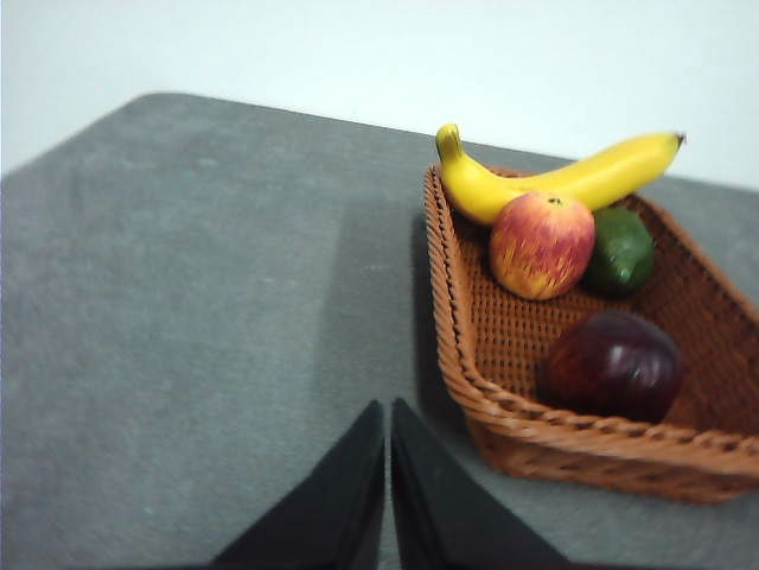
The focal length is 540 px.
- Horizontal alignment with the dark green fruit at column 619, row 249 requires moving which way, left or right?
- My answer: right.
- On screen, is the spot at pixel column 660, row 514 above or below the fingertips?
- In the 2D image, the spot at pixel column 660, row 514 is below the fingertips.
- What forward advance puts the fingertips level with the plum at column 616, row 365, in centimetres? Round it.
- Around 12 centimetres to go.
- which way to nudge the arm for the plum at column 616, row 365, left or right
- I'm going with right.
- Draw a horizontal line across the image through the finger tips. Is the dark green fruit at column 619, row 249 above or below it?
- The dark green fruit at column 619, row 249 appears above the finger tips in the image.
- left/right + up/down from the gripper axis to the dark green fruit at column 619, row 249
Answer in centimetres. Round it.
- The gripper should go 16 centimetres right and 4 centimetres down.
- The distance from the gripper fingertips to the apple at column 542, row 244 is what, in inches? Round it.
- 10 inches.
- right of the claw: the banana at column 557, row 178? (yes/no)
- yes
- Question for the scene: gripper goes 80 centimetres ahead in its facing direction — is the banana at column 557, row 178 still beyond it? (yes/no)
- no
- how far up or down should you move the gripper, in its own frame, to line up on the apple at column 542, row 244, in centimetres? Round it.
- The TCP, moving up or down in the gripper's own frame to center on the apple at column 542, row 244, needs to go 3 centimetres down.
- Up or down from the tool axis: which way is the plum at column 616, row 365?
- In the gripper's frame, the vertical direction toward the plum at column 616, row 365 is down.
